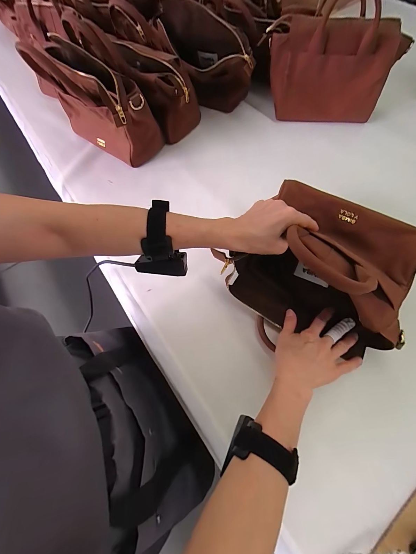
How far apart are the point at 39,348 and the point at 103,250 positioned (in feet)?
0.392

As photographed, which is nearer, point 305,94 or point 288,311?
point 288,311

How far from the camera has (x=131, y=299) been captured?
1.534 feet

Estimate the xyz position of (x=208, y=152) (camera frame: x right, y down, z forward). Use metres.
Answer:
(0.001, -0.323, 0.599)

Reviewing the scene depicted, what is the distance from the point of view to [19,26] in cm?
64.1

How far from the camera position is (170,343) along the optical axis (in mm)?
438

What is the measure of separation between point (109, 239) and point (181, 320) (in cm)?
21.7

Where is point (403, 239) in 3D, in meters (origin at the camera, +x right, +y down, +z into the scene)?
(0.293, -0.057, 0.344)

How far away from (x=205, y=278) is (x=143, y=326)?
14.3 cm

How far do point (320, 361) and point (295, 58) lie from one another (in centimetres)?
67.0

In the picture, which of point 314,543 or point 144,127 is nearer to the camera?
point 314,543

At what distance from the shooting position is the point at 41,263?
0.826 metres

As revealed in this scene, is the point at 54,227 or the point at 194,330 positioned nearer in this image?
the point at 54,227

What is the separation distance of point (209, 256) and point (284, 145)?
40.2 centimetres

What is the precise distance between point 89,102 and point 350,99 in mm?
613

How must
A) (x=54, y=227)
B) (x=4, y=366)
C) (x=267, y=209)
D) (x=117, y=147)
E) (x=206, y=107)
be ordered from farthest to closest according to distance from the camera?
(x=206, y=107) > (x=117, y=147) > (x=267, y=209) > (x=54, y=227) > (x=4, y=366)

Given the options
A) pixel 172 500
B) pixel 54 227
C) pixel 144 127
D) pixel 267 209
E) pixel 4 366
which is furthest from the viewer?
pixel 144 127

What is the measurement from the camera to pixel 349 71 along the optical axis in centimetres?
52.3

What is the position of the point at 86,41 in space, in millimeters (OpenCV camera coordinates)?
(-230, -450, 437)

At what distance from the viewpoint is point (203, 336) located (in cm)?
43.4

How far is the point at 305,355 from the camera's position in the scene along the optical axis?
33.0cm

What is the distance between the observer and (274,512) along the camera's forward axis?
219mm

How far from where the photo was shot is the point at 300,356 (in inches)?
12.91
